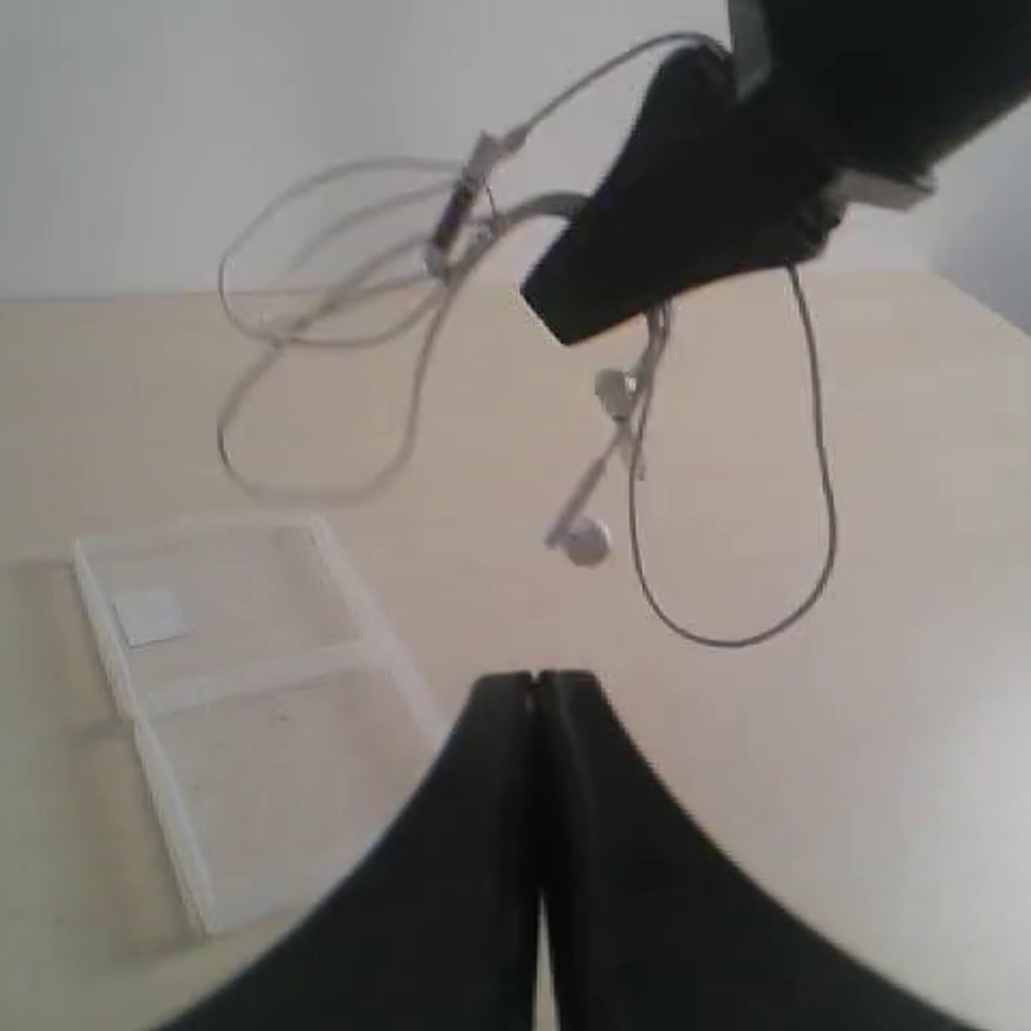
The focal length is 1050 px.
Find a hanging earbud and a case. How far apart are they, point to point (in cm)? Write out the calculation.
Hanging earbud: at (585, 540), depth ≈ 56.4 cm
Case: at (248, 718), depth ≈ 42.0 cm
Gap in the image plane ≈ 15.5 cm
Depth gap = 56.4 - 42.0 = 14.4 cm
Total distance = sqrt(gap in the image plane^2 + depth gap^2) = sqrt(15.5^2 + 14.4^2) = 21.2 cm
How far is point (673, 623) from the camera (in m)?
0.534
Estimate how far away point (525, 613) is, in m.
0.511
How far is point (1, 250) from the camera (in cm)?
57.5
